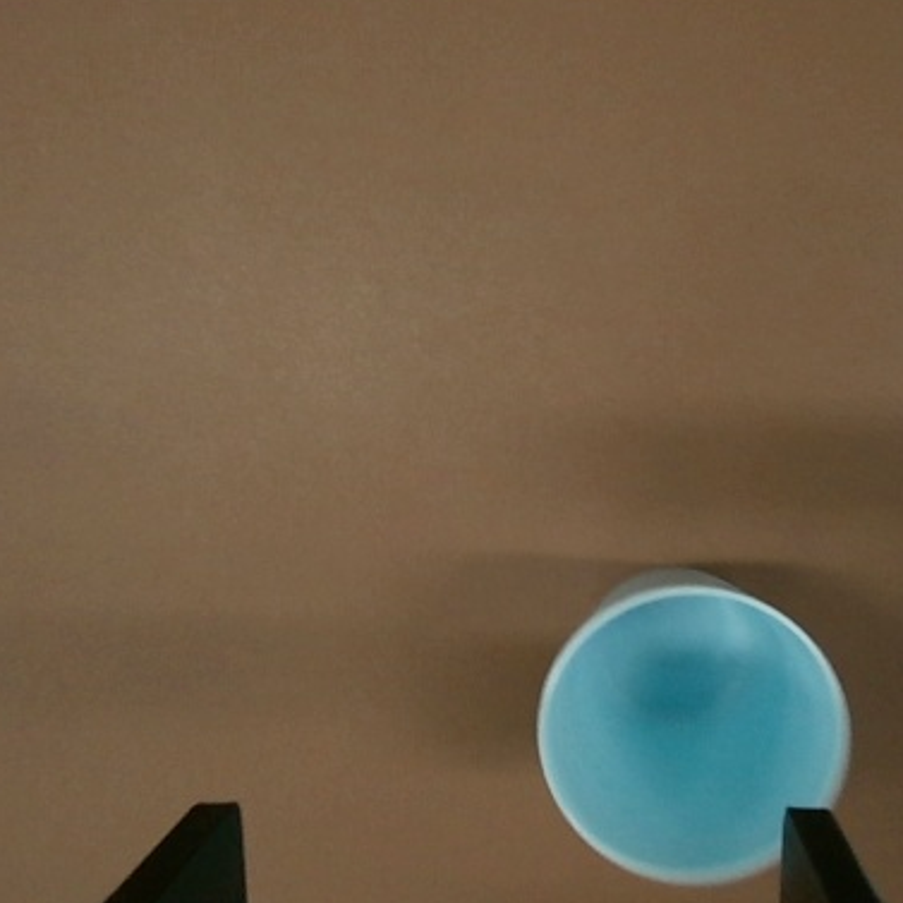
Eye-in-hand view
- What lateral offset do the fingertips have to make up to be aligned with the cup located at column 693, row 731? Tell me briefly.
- Estimate: 51 millimeters to the right.
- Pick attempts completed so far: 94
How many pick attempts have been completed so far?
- So far, 94 pick attempts have been completed.
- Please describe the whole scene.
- A cup with a blue inside and a pale rim is seen from above on a plain brown surface, toward the lower right. Two dark gripper fingers show at the bottom edge, spread apart, and the right one overlaps the cup's rim in the view. Soft shadows fall across the surface, which is otherwise bare.
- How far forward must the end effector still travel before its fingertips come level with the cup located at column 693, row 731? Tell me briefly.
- Close to 144 millimeters.
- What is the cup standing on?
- The cup is standing on a plain brown surface.
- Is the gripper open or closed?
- It is open.
